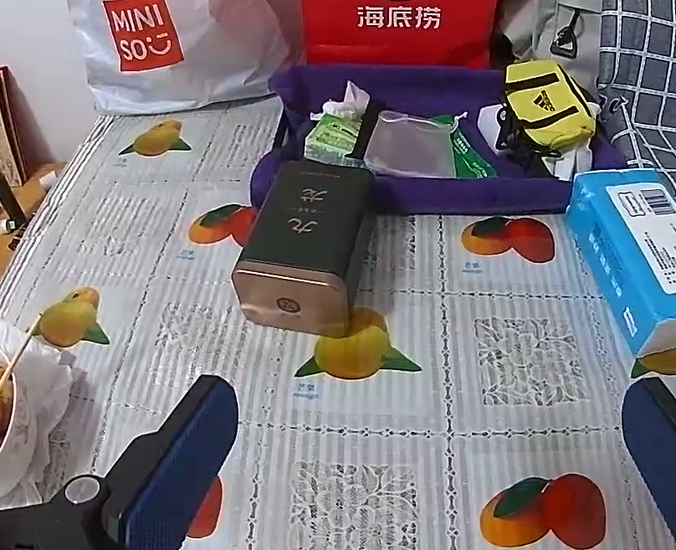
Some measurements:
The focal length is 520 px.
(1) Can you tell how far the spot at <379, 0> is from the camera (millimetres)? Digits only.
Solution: 520
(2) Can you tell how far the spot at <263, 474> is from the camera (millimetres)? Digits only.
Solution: 317
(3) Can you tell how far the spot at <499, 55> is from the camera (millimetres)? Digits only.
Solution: 605
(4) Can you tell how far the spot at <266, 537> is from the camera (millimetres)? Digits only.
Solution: 289
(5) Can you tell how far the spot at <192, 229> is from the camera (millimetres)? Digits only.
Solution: 462
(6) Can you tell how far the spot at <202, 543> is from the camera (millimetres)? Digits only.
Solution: 287
